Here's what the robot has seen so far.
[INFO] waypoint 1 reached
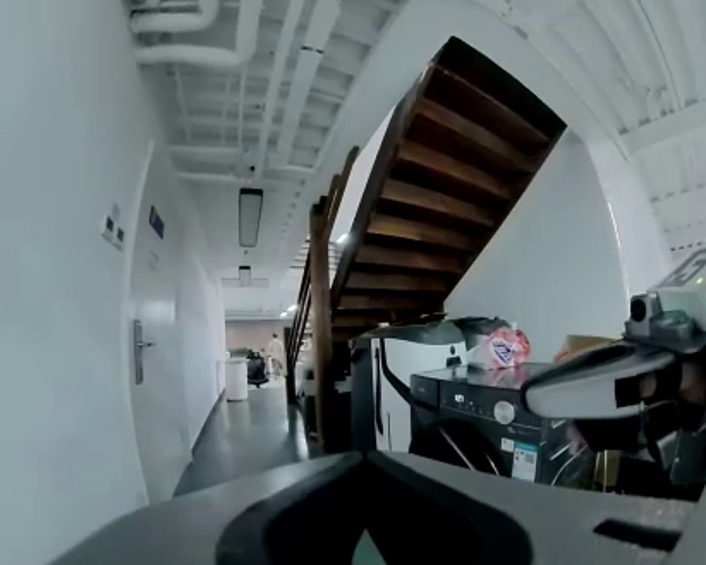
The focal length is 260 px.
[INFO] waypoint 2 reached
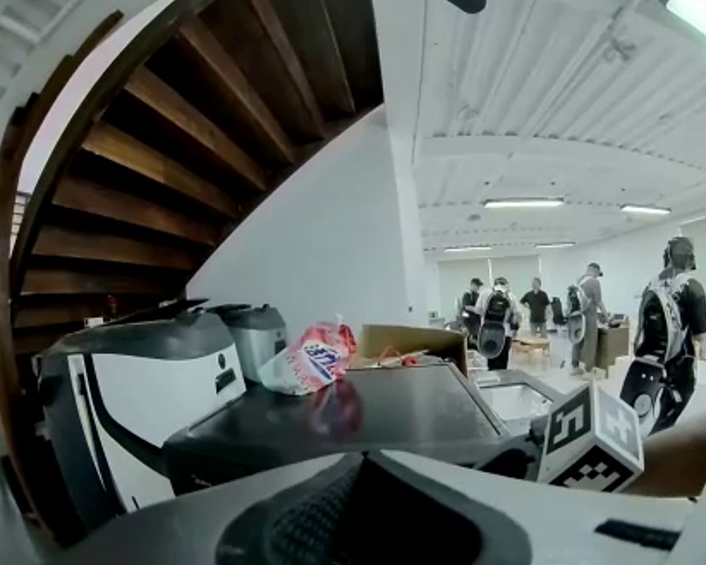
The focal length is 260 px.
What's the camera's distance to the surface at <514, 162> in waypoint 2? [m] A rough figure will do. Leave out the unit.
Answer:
2.7
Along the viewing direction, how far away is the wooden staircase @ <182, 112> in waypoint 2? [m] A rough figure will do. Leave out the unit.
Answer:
1.0
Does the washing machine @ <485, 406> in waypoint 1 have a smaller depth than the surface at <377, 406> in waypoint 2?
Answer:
no
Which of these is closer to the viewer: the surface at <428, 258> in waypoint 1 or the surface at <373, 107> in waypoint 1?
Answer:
surface at <373, 107> in waypoint 1
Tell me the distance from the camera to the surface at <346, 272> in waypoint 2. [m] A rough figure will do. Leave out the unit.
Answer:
1.8
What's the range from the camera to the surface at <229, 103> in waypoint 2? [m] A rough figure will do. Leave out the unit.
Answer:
1.1
